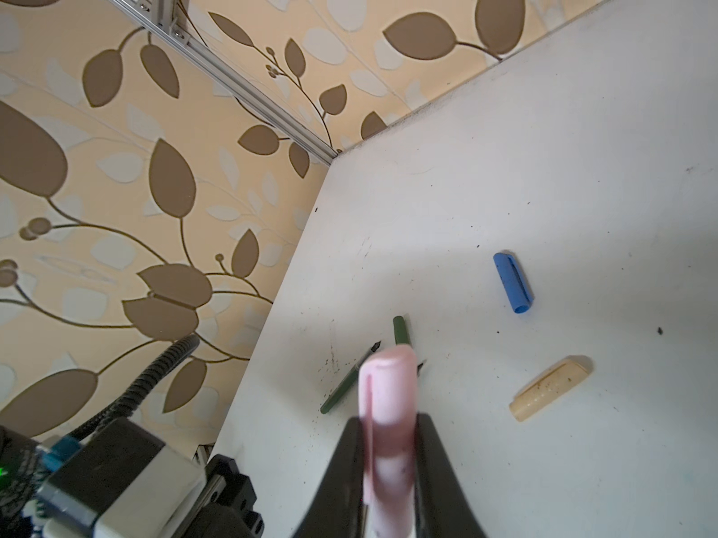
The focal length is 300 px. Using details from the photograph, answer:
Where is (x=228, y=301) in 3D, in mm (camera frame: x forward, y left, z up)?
(743, 301, -71)

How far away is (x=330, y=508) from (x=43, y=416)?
77.4 centimetres

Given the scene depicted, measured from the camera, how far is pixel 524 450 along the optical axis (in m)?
0.207

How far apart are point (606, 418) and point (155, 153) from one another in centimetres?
81.4

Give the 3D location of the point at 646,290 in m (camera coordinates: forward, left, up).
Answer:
(0.182, -0.190, -0.014)

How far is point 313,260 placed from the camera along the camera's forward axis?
634 millimetres

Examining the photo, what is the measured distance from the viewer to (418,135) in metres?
0.499

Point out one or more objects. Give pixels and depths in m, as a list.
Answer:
- pale pink cap (387, 396): 0.086 m
- blue cap (513, 281): 0.249 m

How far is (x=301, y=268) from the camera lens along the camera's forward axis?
2.202 ft

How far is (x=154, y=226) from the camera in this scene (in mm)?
665

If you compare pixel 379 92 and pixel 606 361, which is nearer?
pixel 606 361

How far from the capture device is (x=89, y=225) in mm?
612

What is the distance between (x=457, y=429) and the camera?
0.827ft

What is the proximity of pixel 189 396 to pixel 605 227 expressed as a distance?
2.612 feet

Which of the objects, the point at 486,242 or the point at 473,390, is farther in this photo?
the point at 486,242

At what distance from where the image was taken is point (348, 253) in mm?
532

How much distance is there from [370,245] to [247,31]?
1.541ft

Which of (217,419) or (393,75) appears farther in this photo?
(217,419)
